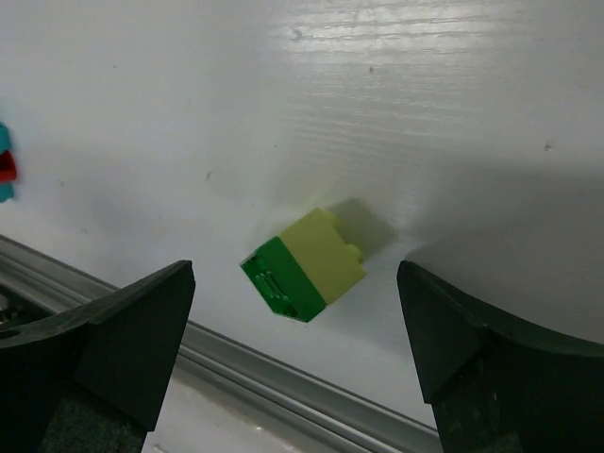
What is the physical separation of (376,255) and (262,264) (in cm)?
4.8

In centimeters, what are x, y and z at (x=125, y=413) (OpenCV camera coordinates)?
(-4.9, 5.0, 9.7)

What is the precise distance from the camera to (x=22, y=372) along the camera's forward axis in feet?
0.20

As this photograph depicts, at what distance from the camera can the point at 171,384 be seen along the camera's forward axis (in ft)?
0.98

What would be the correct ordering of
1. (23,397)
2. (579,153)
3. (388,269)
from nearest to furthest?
(23,397) → (579,153) → (388,269)

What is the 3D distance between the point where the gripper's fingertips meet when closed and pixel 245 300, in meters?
0.07

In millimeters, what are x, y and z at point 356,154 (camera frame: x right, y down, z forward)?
(17, -26, 141)

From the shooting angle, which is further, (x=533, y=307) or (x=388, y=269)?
(x=388, y=269)

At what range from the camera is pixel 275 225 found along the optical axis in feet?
0.58

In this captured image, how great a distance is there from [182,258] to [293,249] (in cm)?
12.1

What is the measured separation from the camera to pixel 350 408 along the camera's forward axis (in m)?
0.21

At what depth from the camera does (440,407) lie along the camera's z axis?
0.10m

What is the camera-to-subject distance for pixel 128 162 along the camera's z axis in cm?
22.1

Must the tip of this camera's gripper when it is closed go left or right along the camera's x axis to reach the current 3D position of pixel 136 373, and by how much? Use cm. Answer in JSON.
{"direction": "left", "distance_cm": 4.3}

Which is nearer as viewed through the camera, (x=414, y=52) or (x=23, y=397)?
(x=23, y=397)

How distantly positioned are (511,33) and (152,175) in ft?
0.61

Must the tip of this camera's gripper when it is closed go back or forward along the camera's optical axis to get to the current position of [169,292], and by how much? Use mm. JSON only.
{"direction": "back", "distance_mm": 25}

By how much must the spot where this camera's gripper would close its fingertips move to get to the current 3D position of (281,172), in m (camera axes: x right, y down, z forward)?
(-0.007, -0.042, 0.014)

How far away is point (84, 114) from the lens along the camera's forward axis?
22.6 cm

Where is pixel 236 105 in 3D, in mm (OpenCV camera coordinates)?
(-32, -52, 162)

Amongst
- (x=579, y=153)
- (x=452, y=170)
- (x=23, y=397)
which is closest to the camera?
(x=23, y=397)

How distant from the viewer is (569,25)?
0.10m

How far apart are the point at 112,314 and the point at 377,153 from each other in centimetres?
9.9

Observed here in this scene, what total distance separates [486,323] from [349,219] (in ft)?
0.25

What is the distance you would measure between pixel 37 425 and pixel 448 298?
9.7 cm

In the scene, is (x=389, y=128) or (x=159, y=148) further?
(x=159, y=148)

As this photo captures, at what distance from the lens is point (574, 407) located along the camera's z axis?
0.06 m
